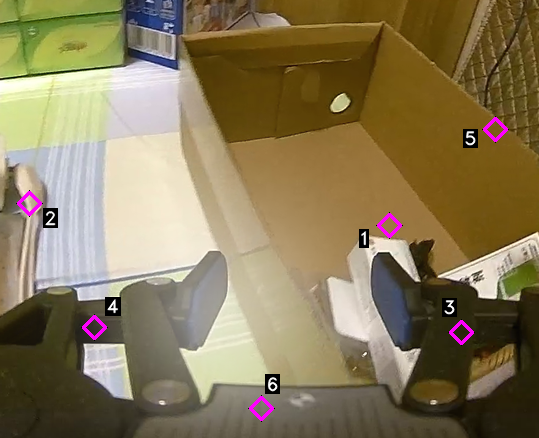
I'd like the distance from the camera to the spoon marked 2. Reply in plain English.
The depth of the spoon marked 2 is 36.4 cm.
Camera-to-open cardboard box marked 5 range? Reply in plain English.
The z-distance from the camera to the open cardboard box marked 5 is 32.8 cm.
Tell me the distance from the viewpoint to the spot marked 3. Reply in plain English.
Measured from the camera, the spot marked 3 is 8.0 cm away.
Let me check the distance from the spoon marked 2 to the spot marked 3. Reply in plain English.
In the real scene, the spoon marked 2 and the spot marked 3 are separated by 37.8 cm, point to point.
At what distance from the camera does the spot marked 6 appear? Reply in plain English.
Measured from the camera, the spot marked 6 is 6.3 cm away.
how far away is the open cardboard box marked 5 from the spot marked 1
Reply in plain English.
Going straight from the spot marked 1 to the open cardboard box marked 5 covers 13.8 cm.
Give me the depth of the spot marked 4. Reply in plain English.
The spot marked 4 has a depth from the camera of 9.8 cm.
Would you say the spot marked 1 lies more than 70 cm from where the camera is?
Nope
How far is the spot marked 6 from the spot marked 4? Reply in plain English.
Going straight from the spot marked 6 to the spot marked 4 covers 5.2 cm.
